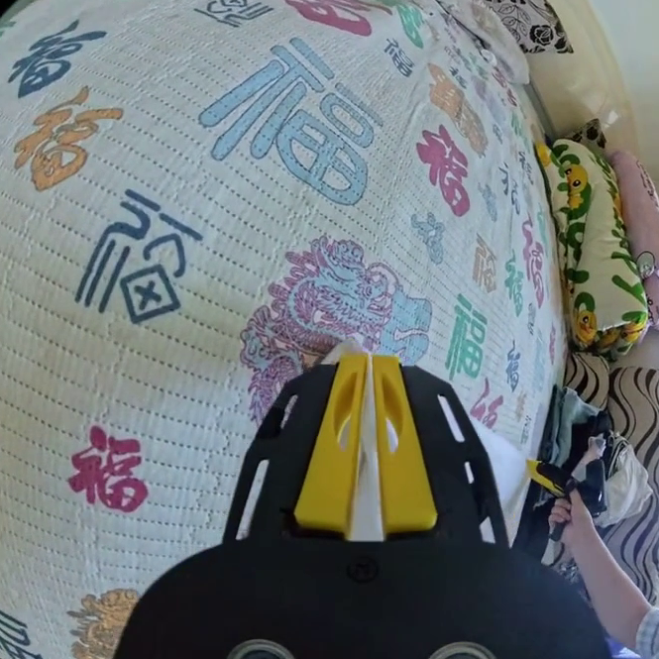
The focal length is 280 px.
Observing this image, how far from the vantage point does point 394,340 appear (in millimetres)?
252

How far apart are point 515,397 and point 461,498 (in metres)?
0.50

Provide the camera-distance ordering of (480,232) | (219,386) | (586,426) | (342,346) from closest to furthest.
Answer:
1. (219,386)
2. (342,346)
3. (480,232)
4. (586,426)

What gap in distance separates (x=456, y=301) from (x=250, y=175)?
0.26 m

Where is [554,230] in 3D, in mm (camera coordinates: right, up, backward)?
(846, 408, -812)

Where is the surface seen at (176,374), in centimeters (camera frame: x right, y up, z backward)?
(-8.9, -2.4, -14.8)

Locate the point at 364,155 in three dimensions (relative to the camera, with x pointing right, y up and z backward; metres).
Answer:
(0.028, 0.169, -0.241)

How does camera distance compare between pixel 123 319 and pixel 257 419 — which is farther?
pixel 257 419

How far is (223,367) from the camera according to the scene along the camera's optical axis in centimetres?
16.5

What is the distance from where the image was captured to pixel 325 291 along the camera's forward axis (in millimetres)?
210

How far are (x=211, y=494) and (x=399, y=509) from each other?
0.15m

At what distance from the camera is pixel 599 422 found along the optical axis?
0.60 metres

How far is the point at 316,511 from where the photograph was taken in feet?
0.20

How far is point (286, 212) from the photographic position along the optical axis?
7.61 inches

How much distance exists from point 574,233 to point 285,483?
128.6cm

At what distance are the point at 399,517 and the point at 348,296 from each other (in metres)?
0.18

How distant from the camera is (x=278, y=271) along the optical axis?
0.617 ft

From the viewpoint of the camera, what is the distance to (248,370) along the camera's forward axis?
17.4cm

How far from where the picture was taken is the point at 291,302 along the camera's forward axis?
0.19 metres

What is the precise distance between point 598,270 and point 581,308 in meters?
0.17

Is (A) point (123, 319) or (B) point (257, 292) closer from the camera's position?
(A) point (123, 319)

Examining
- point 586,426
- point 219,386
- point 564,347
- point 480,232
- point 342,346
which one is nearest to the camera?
point 219,386

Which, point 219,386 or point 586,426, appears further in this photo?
point 586,426
